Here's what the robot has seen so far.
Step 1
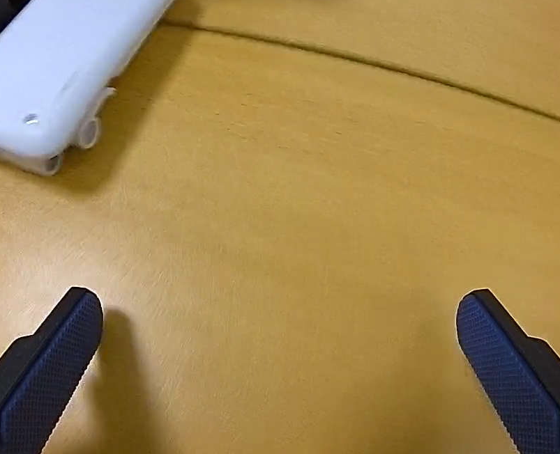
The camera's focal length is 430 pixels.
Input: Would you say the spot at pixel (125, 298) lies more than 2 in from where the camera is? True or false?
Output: true
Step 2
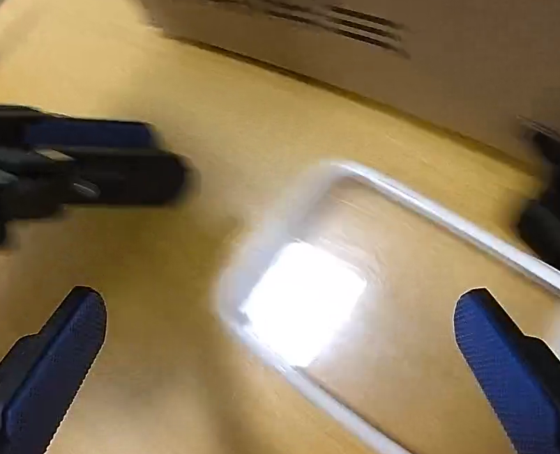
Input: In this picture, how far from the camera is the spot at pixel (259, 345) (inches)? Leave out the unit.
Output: 6.1
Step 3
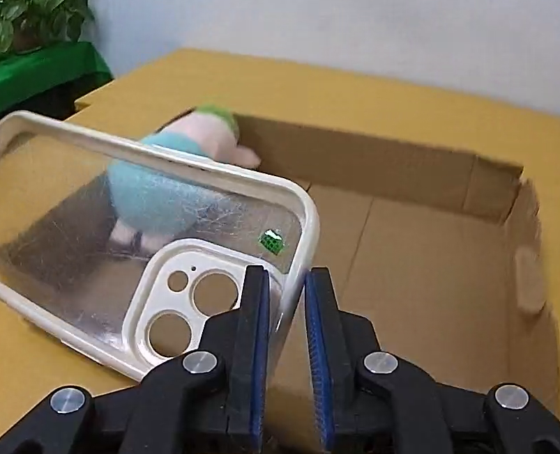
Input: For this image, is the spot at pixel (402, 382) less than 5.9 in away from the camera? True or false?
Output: true
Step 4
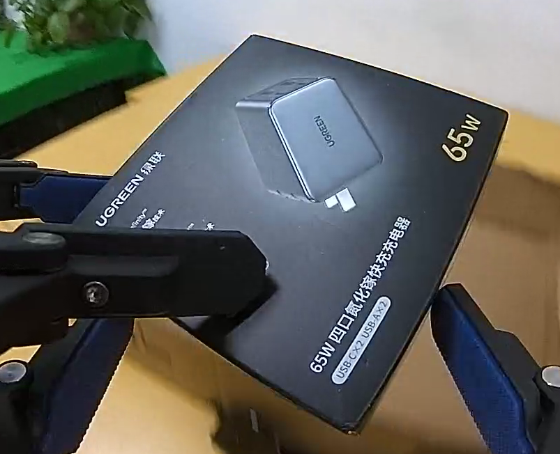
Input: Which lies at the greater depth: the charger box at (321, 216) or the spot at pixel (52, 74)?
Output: spot at pixel (52, 74)
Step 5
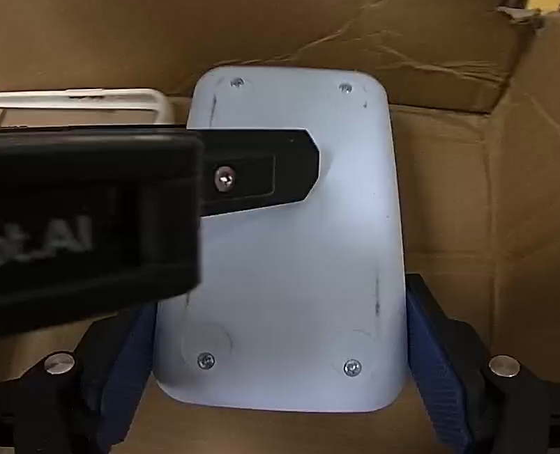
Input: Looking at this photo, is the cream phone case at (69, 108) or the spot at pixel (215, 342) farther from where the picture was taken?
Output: cream phone case at (69, 108)
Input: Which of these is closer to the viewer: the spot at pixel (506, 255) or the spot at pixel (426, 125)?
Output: spot at pixel (506, 255)
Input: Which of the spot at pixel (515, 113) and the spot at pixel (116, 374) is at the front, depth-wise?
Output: spot at pixel (116, 374)
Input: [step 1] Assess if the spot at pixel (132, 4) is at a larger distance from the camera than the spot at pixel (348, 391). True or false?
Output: true
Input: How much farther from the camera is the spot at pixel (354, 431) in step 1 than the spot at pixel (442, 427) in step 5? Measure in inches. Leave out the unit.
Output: 1.4
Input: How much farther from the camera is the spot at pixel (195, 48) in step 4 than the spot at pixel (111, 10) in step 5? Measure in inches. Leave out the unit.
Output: 40.4
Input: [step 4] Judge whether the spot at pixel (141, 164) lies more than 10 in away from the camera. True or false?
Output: false
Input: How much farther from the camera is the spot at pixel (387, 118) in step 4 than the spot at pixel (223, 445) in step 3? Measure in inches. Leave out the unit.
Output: 2.7
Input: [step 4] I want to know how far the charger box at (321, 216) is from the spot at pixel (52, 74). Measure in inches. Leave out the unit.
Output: 45.4
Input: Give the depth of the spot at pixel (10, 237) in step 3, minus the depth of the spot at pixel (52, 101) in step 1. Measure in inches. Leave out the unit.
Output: 1.3
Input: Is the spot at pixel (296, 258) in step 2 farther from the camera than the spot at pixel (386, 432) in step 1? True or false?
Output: true
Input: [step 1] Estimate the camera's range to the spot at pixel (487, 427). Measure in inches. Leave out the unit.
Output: 4.4
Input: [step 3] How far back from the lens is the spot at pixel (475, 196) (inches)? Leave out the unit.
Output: 20.0
